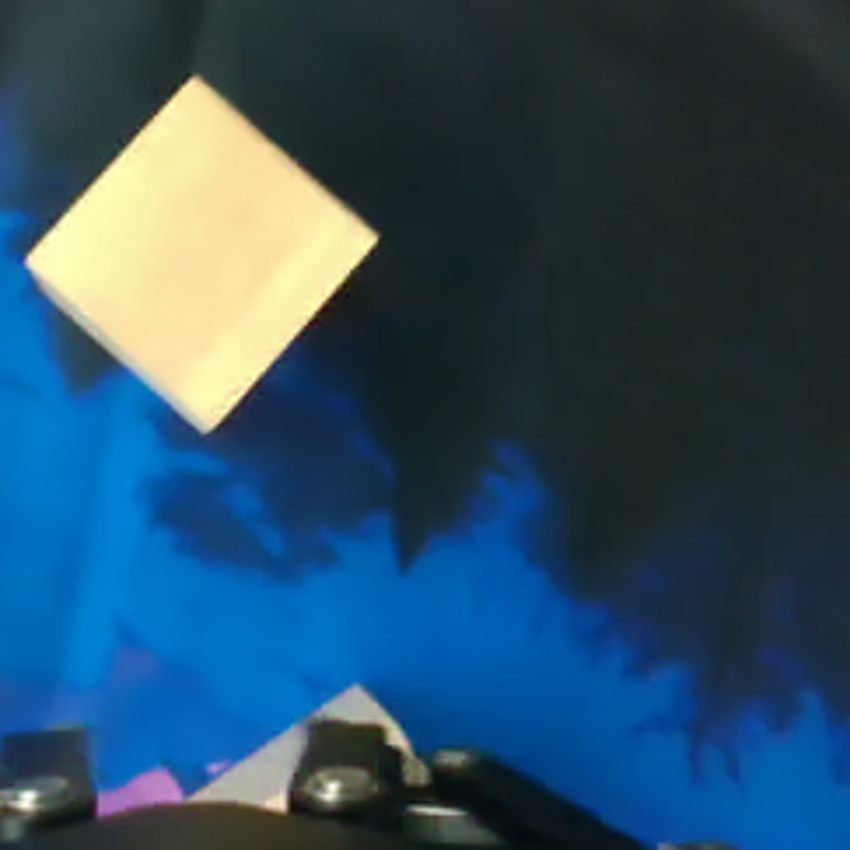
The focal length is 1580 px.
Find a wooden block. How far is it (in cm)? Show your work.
Position in the image: (197, 257)
Opposite edges: (113, 350), (285, 157)
Span in pixels = √((285 - 113)² + (350 - 157)²) = 259 px
True span ≈ 6.0 cm
Depth = focal length · true span / span in pixels = 1580 · 6.0 / 259 = 36.6 cm
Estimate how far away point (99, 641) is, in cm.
40.9
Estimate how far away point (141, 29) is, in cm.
42.7
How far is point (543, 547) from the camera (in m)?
0.415
